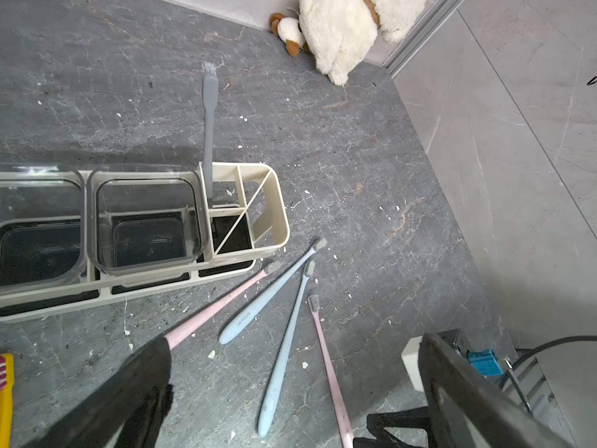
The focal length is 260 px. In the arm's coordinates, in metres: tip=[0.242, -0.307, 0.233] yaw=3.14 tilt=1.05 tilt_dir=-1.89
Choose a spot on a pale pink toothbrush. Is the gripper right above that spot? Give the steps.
Pale pink toothbrush: pixel (178, 335)
Where the gripper would land: (195, 358)
Offset right in the image ≈ -0.021 m
Offset up in the image ≈ 0.018 m
Image right, in the arm's axes = (cos(yaw), sin(yaw)) = (cos(3.14), sin(3.14)) = (-1.000, 0.002)
Image up, in the arm's axes = (-sin(yaw), cos(yaw)) = (-0.002, -1.000)
Move = offset right * image right + offset up * image up = -0.021 * (-1.000, 0.002) + 0.018 * (-0.002, -1.000) = (0.021, -0.018) m
New position = tip + move = (0.242, -0.307) + (0.021, -0.018) = (0.263, -0.325) m
Distance to move = sqrt(0.021^2 + (-0.018)^2) = 0.028 m
Lined up (within 0.02 m)? 0.028 >= 0.02, so no
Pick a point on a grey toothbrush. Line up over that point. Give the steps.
Grey toothbrush: pixel (213, 97)
Where the gripper would land: (195, 358)
Offset right in the image ≈ -0.043 m (measured parallel to the ground, though from here the point appears right of the landing spot)
Offset up in the image ≈ 0.144 m
Image right, in the arm's axes = (cos(yaw), sin(yaw)) = (cos(3.14), sin(3.14)) = (-1.000, 0.002)
Image up, in the arm's axes = (-sin(yaw), cos(yaw)) = (-0.002, -1.000)
Move = offset right * image right + offset up * image up = -0.043 * (-1.000, 0.002) + 0.144 * (-0.002, -1.000) = (0.043, -0.144) m
New position = tip + move = (0.242, -0.307) + (0.043, -0.144) = (0.285, -0.451) m
Distance to move = sqrt(0.043^2 + (-0.144)^2) = 0.150 m
Lined up before the move (within 0.02 m)? 0.150 >= 0.02, so no
